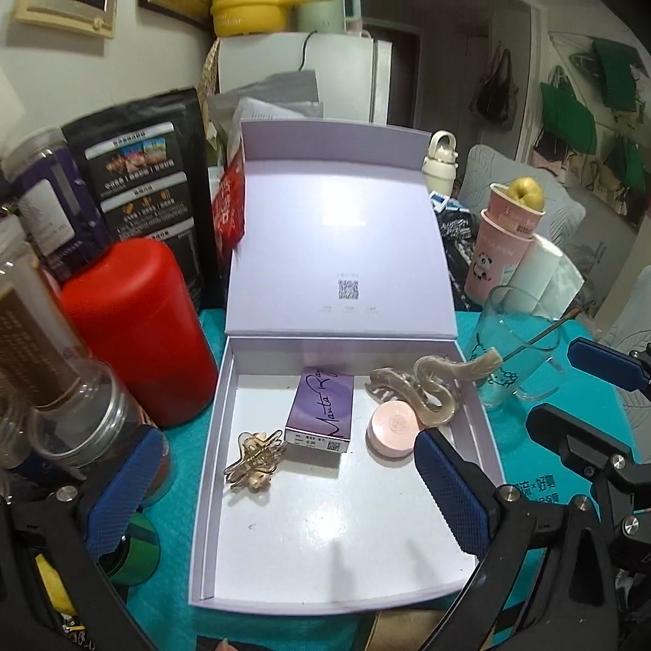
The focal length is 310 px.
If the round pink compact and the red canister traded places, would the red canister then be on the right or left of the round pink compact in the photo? right
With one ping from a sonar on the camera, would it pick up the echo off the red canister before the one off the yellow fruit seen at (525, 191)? yes
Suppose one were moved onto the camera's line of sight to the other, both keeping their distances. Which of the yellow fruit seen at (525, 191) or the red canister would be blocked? the yellow fruit
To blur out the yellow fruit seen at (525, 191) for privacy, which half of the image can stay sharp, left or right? left
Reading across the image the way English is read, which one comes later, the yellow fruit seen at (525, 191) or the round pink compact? the yellow fruit
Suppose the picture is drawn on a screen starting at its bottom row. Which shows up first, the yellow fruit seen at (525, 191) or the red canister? the red canister
